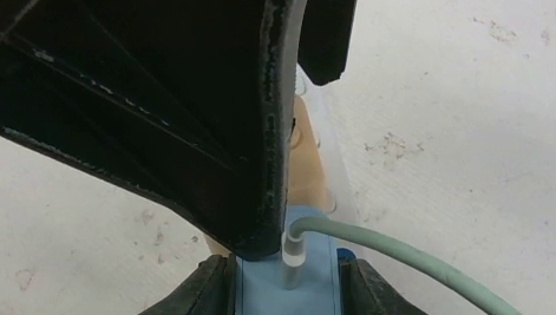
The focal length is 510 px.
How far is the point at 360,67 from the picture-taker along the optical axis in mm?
371

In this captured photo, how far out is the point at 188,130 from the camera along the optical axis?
0.10m

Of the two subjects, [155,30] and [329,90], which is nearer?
[155,30]

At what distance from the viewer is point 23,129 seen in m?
0.10

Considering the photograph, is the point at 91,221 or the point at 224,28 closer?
the point at 224,28

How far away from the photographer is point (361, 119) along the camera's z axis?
1.127 ft

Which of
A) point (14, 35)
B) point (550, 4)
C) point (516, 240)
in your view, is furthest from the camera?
point (550, 4)

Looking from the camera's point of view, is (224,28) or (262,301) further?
(262,301)

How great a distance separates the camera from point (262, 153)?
104mm

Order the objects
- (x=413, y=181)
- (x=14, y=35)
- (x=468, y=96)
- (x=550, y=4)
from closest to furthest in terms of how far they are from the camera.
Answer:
(x=14, y=35)
(x=413, y=181)
(x=468, y=96)
(x=550, y=4)

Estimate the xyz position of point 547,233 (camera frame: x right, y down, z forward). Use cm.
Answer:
(15.8, 4.4, 29.1)

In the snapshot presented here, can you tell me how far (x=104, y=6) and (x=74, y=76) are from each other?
0.01 metres

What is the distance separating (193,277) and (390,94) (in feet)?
0.86

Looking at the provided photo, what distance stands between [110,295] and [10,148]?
0.13 meters

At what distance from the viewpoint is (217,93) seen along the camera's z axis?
0.10 m

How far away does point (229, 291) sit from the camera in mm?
129

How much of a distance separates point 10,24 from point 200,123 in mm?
36

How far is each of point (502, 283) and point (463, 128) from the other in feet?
0.36

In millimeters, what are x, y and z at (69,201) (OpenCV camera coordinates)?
(-125, 27, 311)

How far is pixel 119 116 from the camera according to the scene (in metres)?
0.10

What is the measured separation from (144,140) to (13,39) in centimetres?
3.2

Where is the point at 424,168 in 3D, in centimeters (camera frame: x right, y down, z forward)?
(9.2, 0.7, 32.0)

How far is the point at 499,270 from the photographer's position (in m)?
0.28
